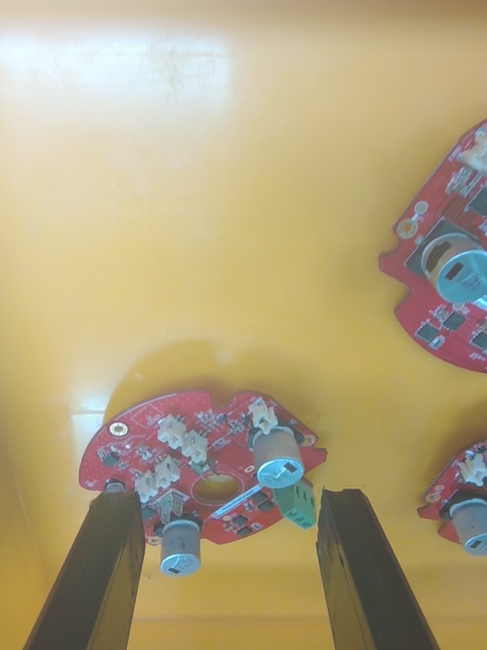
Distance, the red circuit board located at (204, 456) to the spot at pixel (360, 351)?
66 mm
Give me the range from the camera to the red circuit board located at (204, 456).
137 mm
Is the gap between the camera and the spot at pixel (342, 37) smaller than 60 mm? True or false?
false
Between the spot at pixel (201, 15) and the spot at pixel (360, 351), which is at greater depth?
the spot at pixel (360, 351)
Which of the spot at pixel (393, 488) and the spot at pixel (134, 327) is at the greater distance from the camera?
the spot at pixel (393, 488)
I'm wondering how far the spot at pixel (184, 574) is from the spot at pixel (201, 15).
191 mm
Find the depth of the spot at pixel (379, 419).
154 mm
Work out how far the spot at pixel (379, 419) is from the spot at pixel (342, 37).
128 mm
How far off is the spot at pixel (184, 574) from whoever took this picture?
159 mm
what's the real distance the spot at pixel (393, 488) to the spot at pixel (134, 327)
128 mm
